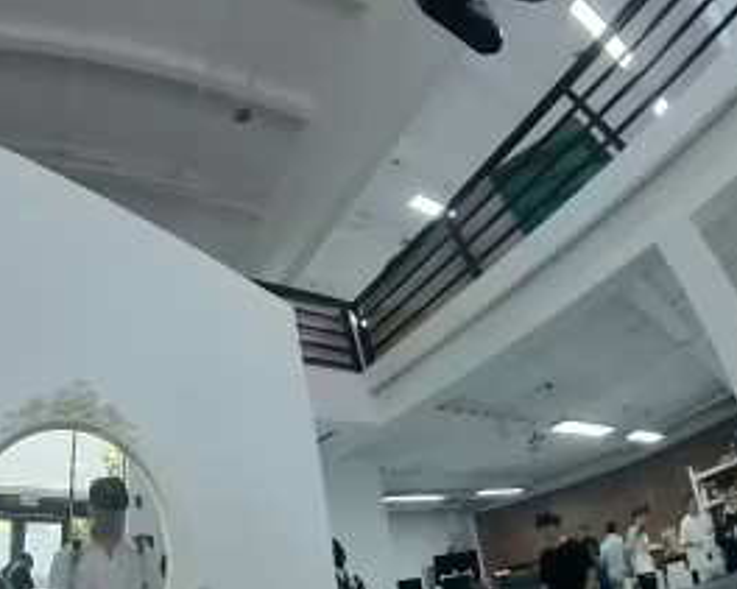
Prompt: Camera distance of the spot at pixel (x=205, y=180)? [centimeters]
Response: Depth: 511.7cm.

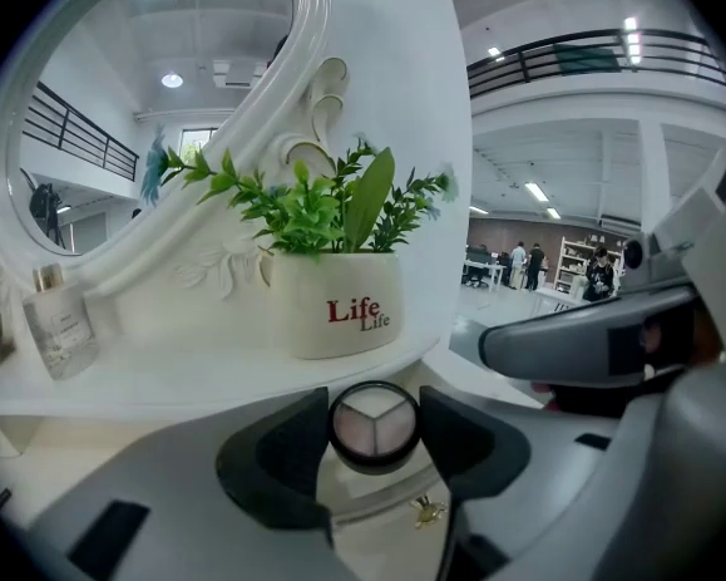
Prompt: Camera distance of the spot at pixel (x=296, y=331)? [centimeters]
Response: Depth: 12.9cm.

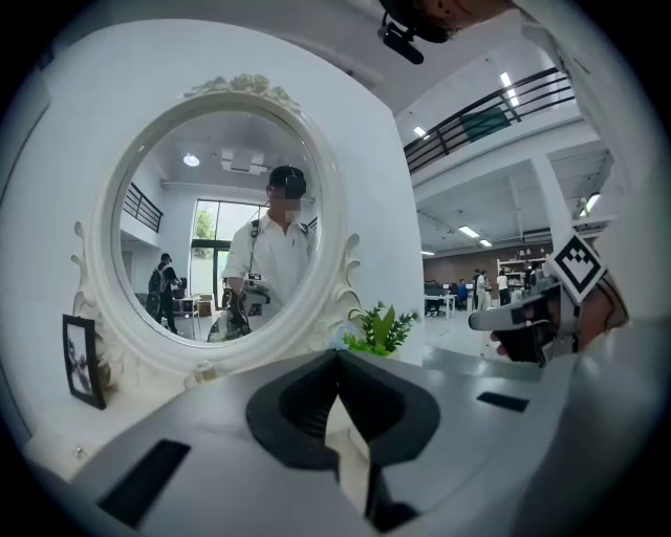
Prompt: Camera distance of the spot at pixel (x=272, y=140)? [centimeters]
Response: Depth: 32.7cm.

